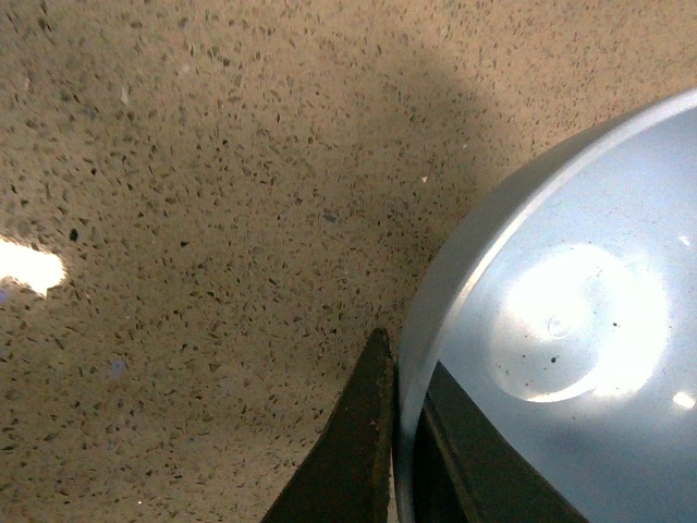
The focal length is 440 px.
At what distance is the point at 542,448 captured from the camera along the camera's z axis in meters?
0.14

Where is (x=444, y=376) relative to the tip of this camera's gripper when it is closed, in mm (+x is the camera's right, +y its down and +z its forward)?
(8, 2, -21)

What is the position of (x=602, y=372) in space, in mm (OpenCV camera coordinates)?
(88, 36, 148)

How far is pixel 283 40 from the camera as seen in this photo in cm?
13.6

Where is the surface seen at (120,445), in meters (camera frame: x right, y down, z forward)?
(-0.065, 0.051, 0.124)

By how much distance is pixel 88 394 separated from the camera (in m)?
0.12

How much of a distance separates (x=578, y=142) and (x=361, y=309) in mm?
103

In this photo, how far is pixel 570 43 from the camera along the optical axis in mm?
204

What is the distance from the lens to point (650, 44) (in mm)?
237

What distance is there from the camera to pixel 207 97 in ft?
0.42

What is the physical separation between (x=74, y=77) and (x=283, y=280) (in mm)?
80

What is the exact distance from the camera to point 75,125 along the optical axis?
0.11m

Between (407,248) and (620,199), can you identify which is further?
(407,248)

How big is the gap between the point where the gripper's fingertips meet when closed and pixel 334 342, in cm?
5.9

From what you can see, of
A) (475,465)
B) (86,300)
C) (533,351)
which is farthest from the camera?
(533,351)

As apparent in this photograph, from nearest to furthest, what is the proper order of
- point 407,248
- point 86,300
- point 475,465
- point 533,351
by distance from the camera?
point 475,465, point 86,300, point 533,351, point 407,248

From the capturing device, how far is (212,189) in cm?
13.1

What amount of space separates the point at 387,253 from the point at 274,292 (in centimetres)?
4.7

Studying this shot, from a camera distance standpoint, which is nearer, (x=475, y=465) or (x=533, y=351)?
(x=475, y=465)

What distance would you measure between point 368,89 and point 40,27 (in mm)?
95

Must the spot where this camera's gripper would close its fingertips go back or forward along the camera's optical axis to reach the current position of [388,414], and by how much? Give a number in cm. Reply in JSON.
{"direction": "back", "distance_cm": 3.0}

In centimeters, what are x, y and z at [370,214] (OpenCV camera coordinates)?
(0.8, -2.0, 16.1)

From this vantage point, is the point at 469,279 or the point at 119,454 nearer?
the point at 469,279

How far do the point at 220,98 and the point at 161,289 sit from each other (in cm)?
5.9

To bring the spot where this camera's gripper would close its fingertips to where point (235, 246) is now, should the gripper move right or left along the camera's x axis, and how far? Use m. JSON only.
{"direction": "left", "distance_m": 0.045}

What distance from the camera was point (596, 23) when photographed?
21.1 centimetres

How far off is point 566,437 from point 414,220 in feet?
0.30
